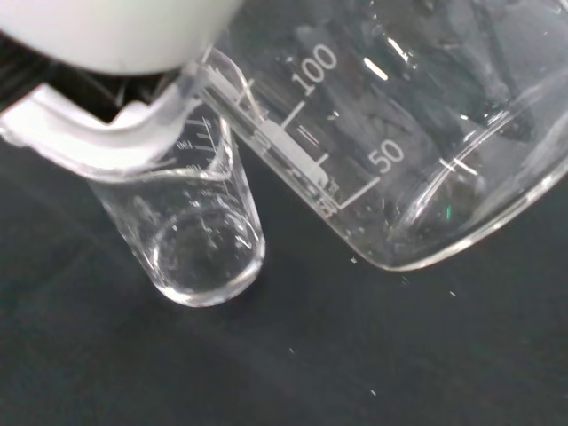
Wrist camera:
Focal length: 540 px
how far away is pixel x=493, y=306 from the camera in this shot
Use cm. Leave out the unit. 26.1
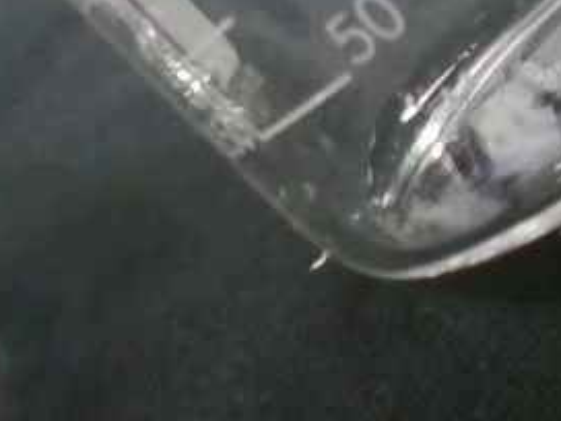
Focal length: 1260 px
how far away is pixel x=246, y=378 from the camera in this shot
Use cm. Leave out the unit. 13.0
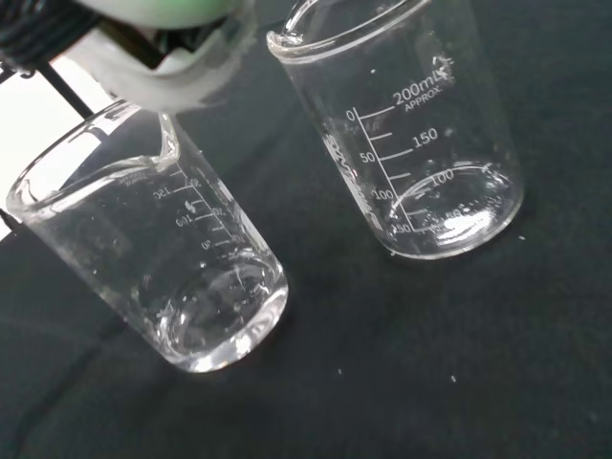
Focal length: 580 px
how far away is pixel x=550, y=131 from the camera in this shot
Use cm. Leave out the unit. 26.2
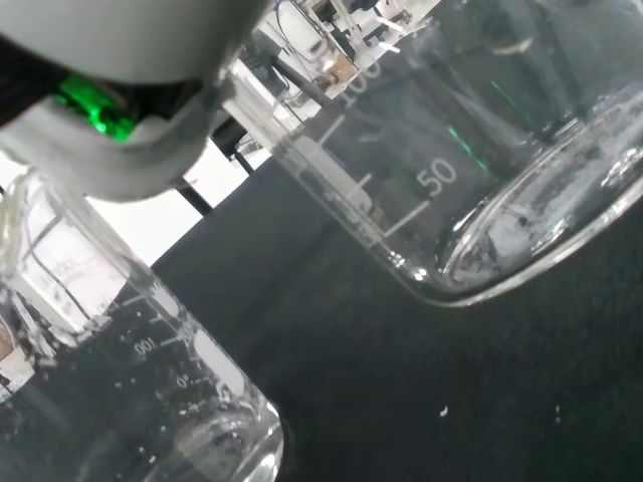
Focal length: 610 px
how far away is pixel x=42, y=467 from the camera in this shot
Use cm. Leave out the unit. 14.6
